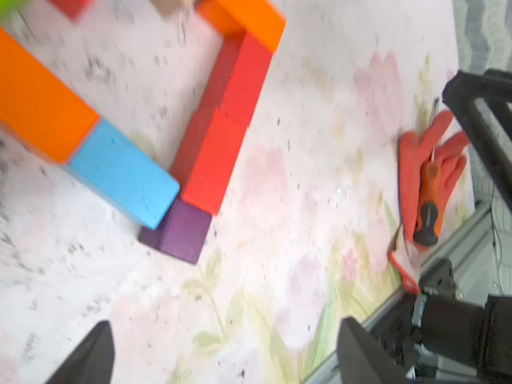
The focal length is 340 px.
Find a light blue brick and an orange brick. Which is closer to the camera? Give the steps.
Light blue brick: at (124, 177), depth ≈ 18.1 cm
Orange brick: at (19, 89), depth ≈ 15.2 cm
Compare the depths: 15.2 < 18.1
Answer: orange brick
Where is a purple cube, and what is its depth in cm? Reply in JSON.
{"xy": [179, 230], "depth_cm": 19.8}
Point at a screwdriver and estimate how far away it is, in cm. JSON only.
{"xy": [429, 210], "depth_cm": 40.7}
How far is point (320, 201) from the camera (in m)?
0.322
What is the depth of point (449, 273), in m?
0.468
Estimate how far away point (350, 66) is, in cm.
36.3
